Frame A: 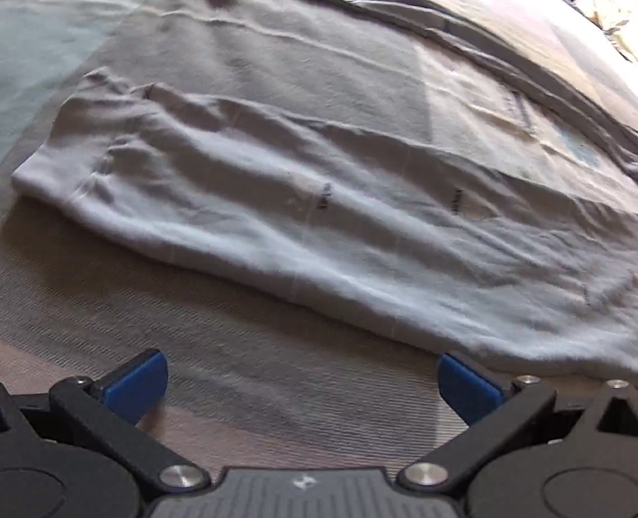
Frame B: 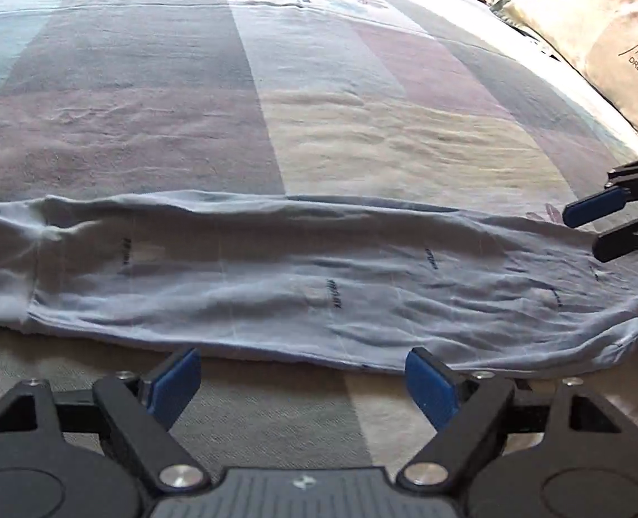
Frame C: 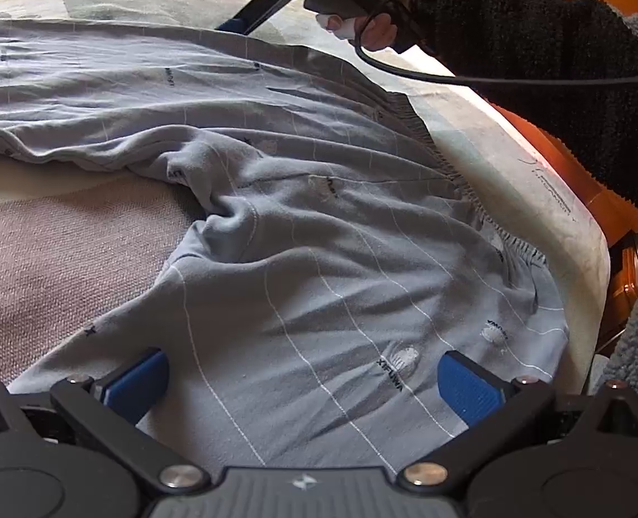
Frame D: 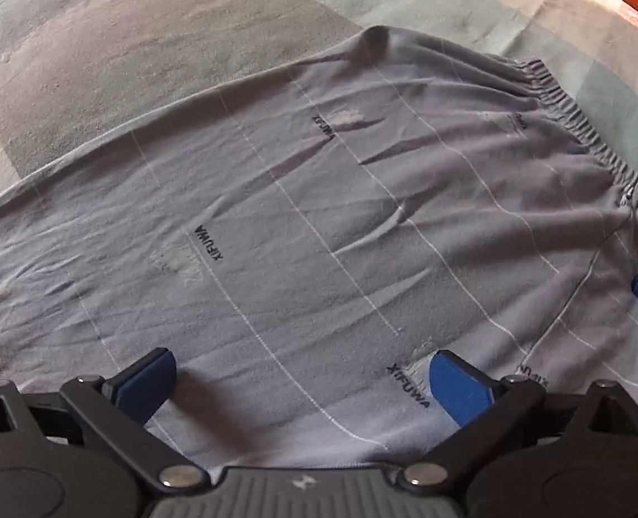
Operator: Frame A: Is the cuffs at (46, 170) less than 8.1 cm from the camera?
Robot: no
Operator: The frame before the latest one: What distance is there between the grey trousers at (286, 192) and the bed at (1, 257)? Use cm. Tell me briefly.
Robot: Close to 15 cm.
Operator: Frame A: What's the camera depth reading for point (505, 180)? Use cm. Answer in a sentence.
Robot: It's 27 cm away.
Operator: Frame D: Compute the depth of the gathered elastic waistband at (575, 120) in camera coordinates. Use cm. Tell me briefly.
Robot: 25 cm.
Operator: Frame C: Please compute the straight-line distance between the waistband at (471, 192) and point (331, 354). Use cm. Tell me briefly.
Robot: Looks like 24 cm.
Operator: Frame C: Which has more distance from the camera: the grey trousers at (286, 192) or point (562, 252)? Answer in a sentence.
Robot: Point (562, 252), it's more distant.
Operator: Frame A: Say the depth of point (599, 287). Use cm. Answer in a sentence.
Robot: Its depth is about 25 cm.
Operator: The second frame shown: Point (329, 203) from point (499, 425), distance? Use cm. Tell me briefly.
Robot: About 20 cm.
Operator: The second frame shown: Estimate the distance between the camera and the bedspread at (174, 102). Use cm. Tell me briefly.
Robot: Around 31 cm.
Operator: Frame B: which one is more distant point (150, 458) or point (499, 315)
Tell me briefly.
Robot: Probably point (499, 315).
